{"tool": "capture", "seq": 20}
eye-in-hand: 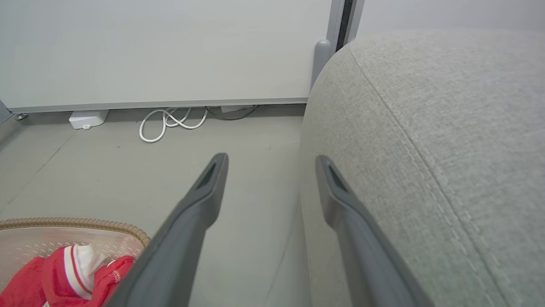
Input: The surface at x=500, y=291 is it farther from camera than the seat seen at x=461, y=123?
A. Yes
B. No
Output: B. No
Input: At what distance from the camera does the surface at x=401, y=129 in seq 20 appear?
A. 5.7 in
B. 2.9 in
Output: A. 5.7 in
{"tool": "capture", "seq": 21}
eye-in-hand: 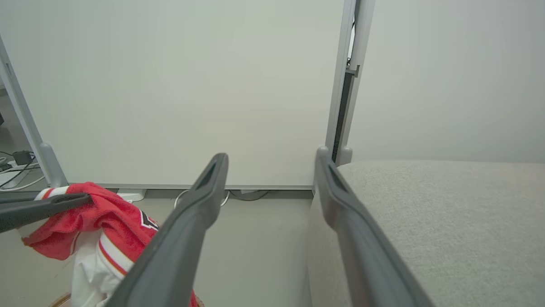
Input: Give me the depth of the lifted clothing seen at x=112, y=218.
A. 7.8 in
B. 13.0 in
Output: A. 7.8 in
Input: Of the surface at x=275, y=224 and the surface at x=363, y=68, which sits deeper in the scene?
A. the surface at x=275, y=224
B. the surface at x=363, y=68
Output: A. the surface at x=275, y=224
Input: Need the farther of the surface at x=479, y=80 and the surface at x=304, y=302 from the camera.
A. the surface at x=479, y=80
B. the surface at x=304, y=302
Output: A. the surface at x=479, y=80
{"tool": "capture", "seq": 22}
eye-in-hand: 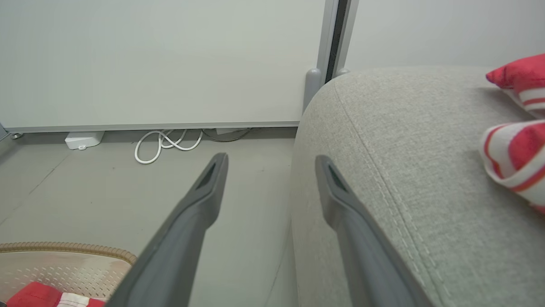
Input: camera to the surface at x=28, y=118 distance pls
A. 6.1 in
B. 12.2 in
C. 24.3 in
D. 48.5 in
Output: C. 24.3 in
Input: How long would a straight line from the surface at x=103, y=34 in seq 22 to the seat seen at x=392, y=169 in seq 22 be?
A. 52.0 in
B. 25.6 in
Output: B. 25.6 in
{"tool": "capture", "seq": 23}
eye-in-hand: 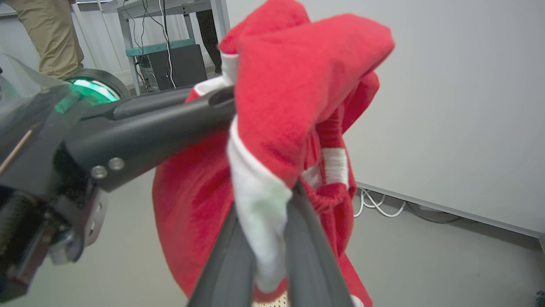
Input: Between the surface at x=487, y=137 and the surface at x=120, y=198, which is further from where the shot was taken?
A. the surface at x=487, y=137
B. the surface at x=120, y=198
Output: B. the surface at x=120, y=198
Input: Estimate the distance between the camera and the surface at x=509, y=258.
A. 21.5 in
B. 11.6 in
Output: A. 21.5 in
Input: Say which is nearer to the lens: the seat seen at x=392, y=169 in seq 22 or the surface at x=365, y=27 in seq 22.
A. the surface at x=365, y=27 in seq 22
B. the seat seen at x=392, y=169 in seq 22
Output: B. the seat seen at x=392, y=169 in seq 22
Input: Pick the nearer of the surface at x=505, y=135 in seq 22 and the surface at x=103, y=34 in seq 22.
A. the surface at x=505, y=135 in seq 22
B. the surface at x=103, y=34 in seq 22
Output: A. the surface at x=505, y=135 in seq 22
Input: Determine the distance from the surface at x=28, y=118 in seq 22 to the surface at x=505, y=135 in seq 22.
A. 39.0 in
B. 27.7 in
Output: A. 39.0 in
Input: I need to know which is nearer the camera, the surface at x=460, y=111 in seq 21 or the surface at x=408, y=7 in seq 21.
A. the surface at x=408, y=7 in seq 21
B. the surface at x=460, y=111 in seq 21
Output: A. the surface at x=408, y=7 in seq 21
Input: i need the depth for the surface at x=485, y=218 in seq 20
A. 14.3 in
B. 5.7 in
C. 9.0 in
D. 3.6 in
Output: D. 3.6 in
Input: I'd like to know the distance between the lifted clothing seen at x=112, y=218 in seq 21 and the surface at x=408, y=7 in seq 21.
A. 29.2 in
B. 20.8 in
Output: A. 29.2 in
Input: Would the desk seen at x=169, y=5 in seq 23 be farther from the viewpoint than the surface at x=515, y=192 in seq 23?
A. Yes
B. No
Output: A. Yes
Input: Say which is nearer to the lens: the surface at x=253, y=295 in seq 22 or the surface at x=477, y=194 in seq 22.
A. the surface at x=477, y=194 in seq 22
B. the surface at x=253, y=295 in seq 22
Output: A. the surface at x=477, y=194 in seq 22
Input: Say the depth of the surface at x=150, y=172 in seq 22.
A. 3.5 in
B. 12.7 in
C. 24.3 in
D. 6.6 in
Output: C. 24.3 in
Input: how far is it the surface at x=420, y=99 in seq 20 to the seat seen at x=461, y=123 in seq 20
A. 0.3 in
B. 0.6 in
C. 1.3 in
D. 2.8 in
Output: C. 1.3 in
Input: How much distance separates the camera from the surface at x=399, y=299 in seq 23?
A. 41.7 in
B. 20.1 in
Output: B. 20.1 in
